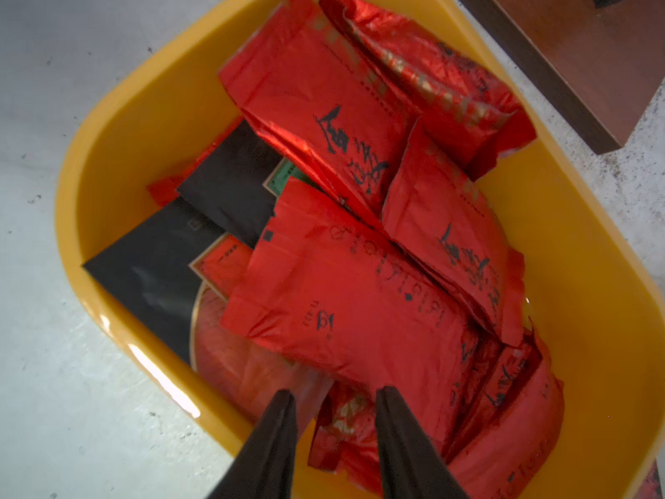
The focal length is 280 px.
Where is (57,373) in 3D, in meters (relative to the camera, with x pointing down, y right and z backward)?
(0.056, -0.133, -0.138)

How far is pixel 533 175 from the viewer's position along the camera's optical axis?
129 millimetres

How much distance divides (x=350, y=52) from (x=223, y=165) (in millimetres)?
64

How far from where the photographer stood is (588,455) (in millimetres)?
134

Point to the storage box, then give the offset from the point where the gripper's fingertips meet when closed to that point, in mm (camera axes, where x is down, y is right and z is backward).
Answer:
(113, 129), offset (-84, -70, 9)

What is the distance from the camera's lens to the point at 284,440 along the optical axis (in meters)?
0.081

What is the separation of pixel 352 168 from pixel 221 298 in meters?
0.062

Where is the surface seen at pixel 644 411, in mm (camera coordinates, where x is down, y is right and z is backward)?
(70, 146, -131)

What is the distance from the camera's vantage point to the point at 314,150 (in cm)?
9.4

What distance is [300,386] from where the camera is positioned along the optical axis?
10.6 centimetres

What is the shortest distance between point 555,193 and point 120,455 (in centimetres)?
24.3

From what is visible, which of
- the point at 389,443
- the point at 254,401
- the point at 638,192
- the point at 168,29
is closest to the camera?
the point at 389,443

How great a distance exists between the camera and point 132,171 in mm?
100

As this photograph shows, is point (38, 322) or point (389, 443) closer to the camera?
point (389, 443)

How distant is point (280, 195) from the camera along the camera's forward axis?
0.102 meters

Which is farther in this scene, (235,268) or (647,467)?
(647,467)

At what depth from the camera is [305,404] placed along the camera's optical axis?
0.349 feet

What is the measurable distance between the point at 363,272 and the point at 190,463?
0.138 meters
